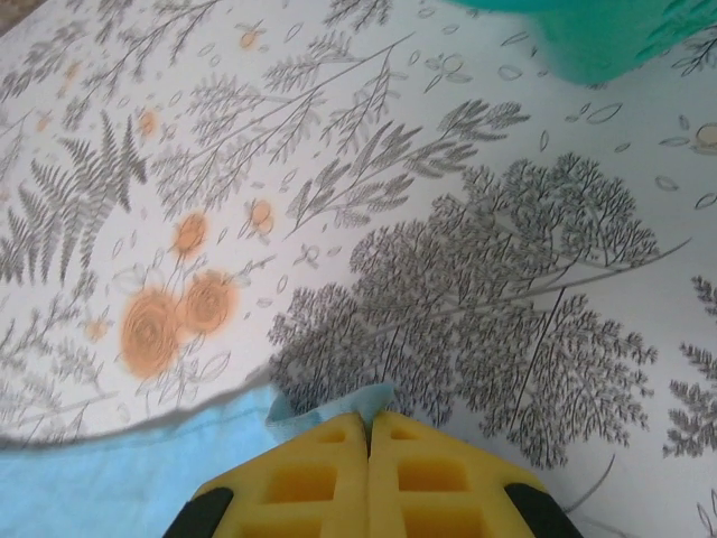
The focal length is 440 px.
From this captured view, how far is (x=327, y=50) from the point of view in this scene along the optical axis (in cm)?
20.6

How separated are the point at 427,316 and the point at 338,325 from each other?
0.038 m

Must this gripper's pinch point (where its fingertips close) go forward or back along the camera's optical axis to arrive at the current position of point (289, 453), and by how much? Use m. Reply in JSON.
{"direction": "back", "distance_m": 0.020}

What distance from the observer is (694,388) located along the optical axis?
0.427 ft

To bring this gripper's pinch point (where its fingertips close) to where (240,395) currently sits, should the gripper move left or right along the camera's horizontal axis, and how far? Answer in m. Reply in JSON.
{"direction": "left", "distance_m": 0.056}

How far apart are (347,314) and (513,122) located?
9.9cm

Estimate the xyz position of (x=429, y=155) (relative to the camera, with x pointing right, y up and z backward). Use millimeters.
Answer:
(27, 46, -177)

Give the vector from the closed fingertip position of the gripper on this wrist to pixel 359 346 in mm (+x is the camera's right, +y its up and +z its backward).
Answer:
(-2, 4, -84)

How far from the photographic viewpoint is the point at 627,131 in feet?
0.485

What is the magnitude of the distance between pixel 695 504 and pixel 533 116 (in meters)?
0.135

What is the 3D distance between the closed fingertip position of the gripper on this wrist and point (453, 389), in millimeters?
74

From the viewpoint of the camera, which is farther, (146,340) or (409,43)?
(146,340)

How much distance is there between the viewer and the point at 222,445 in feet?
0.642

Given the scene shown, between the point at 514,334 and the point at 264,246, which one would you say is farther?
the point at 264,246

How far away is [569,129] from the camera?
156 millimetres

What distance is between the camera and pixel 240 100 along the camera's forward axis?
0.738ft

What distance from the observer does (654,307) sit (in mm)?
137

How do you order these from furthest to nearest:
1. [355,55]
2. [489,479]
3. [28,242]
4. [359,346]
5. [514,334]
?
[28,242], [355,55], [359,346], [514,334], [489,479]

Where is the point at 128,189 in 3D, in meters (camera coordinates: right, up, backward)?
(-0.135, 0.046, -0.252)

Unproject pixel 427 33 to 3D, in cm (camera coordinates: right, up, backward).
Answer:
(2.8, 10.1, -18.5)

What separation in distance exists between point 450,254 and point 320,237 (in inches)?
2.30

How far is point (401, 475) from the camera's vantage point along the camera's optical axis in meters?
0.070

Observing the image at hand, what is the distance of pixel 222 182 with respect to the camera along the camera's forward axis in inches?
8.72

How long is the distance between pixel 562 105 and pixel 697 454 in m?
0.121

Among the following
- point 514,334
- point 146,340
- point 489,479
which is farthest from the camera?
point 146,340

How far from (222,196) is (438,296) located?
12.2cm

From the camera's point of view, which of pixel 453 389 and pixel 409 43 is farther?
pixel 409 43
